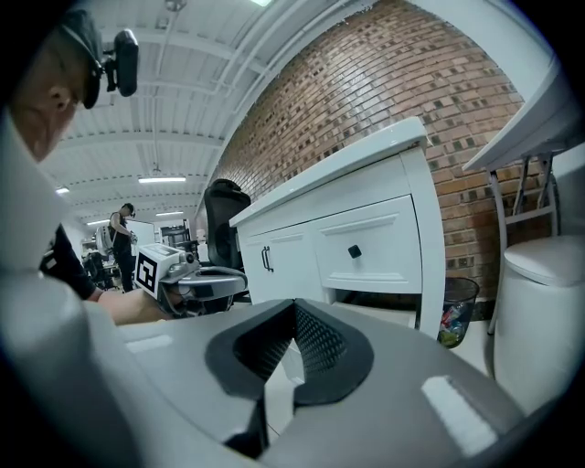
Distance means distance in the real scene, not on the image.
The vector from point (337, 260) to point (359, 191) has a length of 20.0cm.
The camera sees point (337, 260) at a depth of 38.6cm.
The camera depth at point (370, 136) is 24.1cm.
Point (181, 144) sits 235.6cm from the camera.
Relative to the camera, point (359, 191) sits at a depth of 31.6cm.
